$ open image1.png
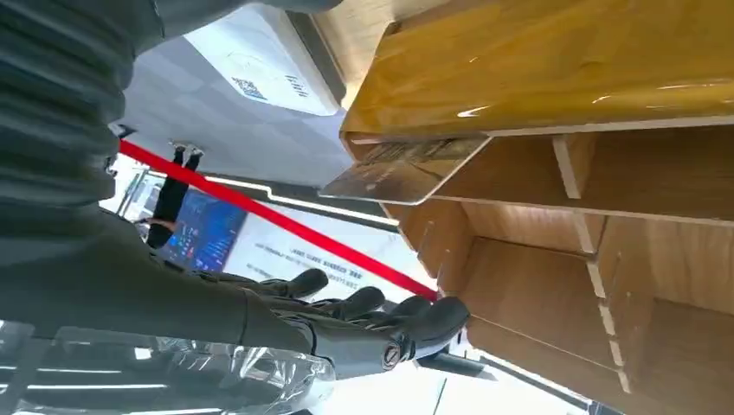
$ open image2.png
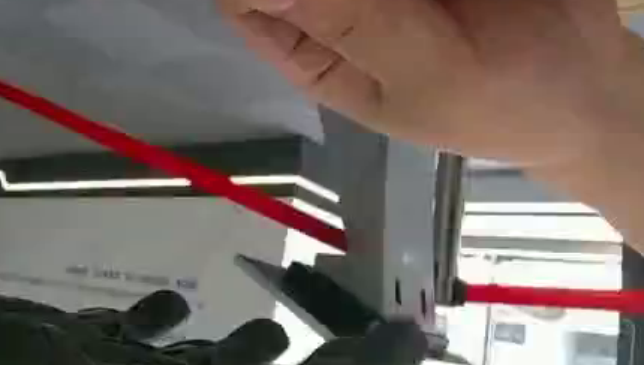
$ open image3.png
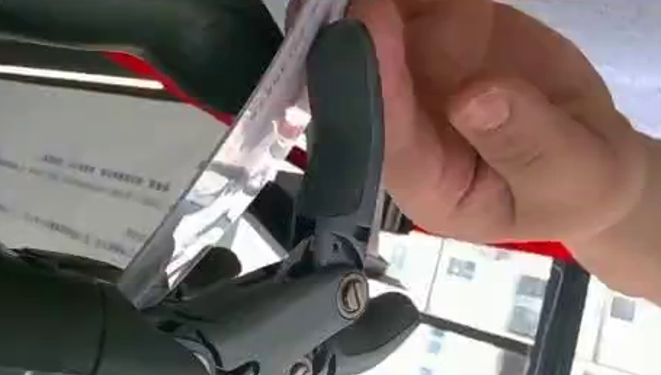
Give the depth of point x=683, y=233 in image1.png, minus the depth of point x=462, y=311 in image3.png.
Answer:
-3426 mm
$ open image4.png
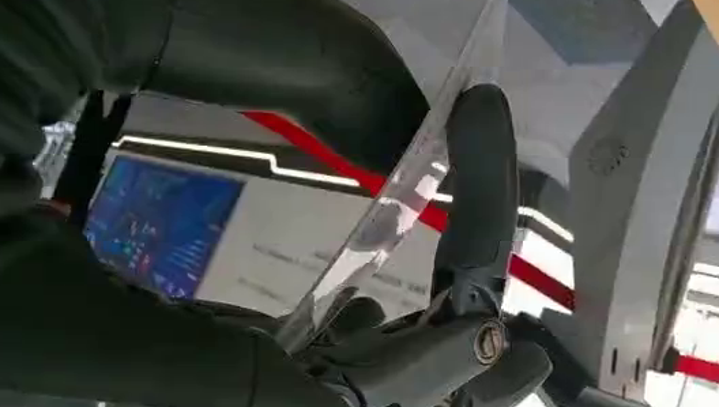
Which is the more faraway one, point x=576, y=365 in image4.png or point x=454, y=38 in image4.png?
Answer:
point x=454, y=38 in image4.png
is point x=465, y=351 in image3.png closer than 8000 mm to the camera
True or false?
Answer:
true
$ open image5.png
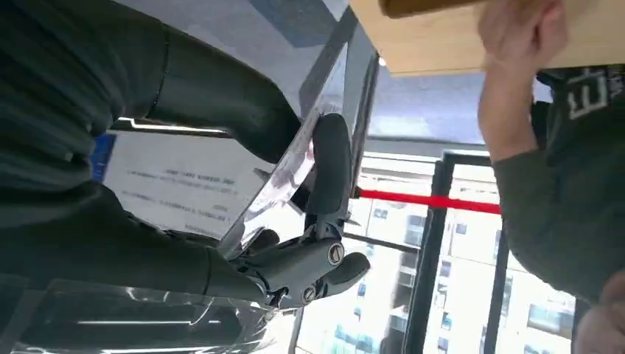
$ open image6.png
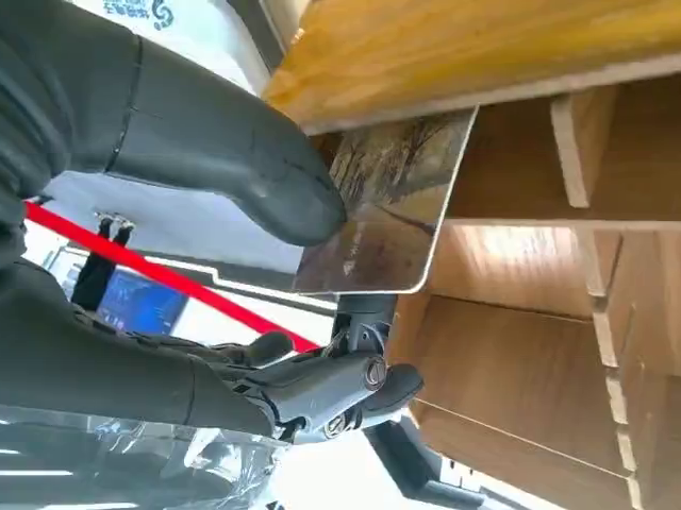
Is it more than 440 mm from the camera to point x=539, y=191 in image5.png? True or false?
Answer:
true
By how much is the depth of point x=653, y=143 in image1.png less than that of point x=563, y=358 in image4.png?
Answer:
1003 mm
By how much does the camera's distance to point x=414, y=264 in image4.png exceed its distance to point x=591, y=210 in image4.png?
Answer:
2334 mm
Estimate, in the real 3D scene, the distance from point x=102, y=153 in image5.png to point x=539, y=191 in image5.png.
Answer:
5471 mm
